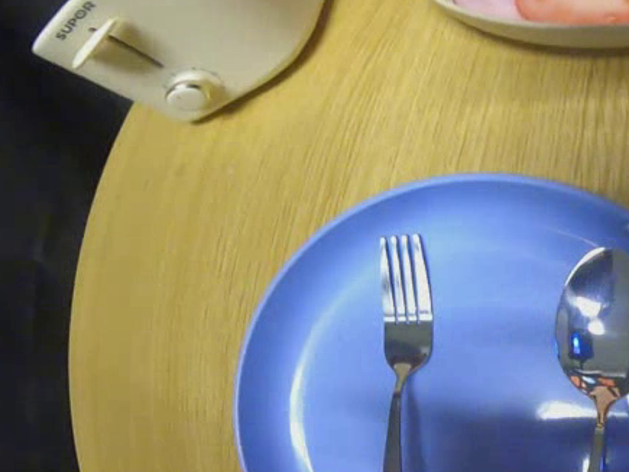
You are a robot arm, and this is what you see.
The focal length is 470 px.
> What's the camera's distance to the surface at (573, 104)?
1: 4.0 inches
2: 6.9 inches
2
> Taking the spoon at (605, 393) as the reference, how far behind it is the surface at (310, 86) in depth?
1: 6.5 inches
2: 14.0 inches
1
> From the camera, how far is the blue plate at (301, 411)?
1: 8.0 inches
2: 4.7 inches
1
